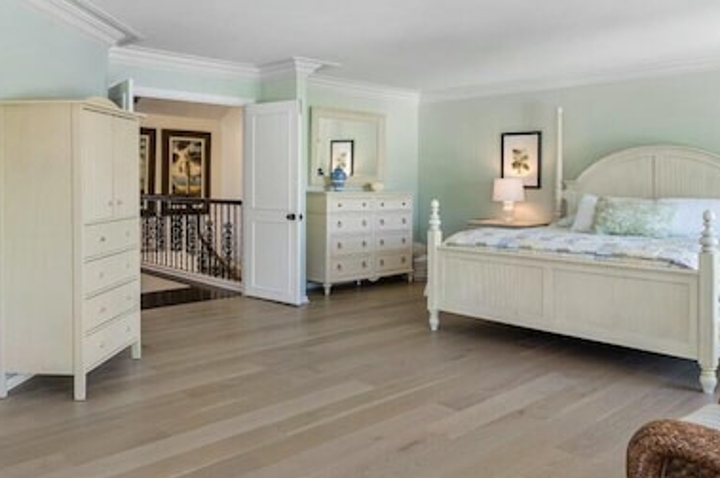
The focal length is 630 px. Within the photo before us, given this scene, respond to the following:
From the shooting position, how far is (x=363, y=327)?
516 cm

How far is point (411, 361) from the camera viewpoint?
4206 millimetres

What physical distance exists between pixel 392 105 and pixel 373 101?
32cm

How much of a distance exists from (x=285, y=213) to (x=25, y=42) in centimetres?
283

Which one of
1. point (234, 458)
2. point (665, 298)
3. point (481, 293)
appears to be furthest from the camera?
point (481, 293)

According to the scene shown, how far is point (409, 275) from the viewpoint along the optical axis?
7.51m

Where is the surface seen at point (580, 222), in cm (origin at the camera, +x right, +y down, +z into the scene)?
(203, -16, 584)

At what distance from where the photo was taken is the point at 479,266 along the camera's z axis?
4.85 m

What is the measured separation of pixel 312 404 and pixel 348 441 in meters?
0.49

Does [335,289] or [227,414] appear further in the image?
[335,289]

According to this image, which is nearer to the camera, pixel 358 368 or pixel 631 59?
pixel 358 368

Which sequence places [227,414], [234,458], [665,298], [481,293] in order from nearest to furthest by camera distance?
[234,458] < [227,414] < [665,298] < [481,293]

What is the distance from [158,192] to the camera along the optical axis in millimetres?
10080

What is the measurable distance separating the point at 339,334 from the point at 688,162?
348 cm

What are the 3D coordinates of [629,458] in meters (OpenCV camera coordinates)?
(0.73, 0.59, 1.76)

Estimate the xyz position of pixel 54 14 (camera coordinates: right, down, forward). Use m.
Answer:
(-1.94, -1.43, 3.81)

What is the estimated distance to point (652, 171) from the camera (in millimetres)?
5846

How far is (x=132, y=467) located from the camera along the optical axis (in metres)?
2.65

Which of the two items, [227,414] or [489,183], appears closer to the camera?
[227,414]

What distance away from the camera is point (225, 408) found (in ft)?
10.9

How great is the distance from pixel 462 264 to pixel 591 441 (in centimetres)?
210

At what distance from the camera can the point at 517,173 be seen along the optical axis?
6.99 meters

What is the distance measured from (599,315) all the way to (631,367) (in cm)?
39
